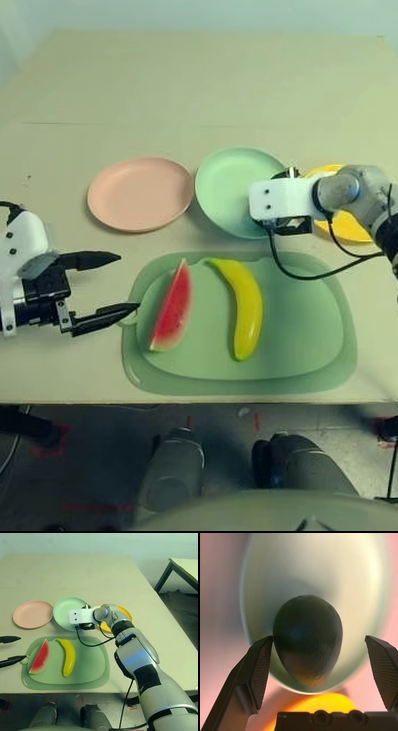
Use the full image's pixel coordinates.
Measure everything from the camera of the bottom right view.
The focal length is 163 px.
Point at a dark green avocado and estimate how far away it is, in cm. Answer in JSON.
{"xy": [307, 638], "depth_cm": 10.6}
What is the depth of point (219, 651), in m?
0.119
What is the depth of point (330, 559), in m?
0.161
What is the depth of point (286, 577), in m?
0.139
